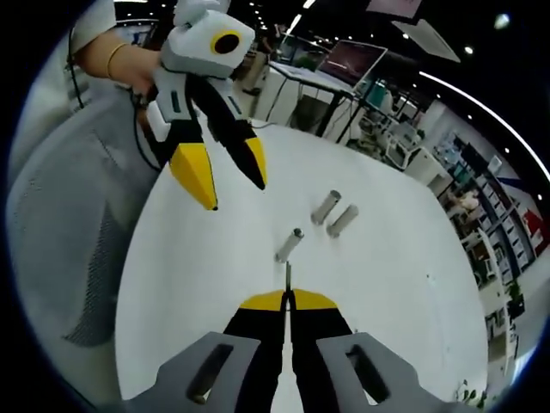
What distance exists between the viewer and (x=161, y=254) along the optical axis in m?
0.179

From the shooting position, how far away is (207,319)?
6.17 inches

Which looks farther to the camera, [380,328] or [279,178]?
[279,178]

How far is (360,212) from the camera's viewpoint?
1.231 feet

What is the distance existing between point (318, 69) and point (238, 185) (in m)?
0.777

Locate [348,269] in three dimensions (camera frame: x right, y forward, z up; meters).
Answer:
(0.101, 0.265, -0.094)

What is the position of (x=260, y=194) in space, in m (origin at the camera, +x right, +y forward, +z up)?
(-0.039, 0.303, 0.027)

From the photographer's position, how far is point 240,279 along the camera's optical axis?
0.660 feet

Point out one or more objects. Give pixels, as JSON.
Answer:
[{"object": "cotter pin", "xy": [288, 275]}]

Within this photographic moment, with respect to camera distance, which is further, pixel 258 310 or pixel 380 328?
pixel 380 328

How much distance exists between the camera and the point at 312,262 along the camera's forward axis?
252 millimetres

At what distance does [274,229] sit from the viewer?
26.7 cm

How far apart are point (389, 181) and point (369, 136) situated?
202.5cm

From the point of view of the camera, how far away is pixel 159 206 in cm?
21.6

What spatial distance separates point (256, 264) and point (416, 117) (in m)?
6.425

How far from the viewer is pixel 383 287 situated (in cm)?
26.4

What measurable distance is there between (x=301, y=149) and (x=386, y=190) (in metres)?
0.295
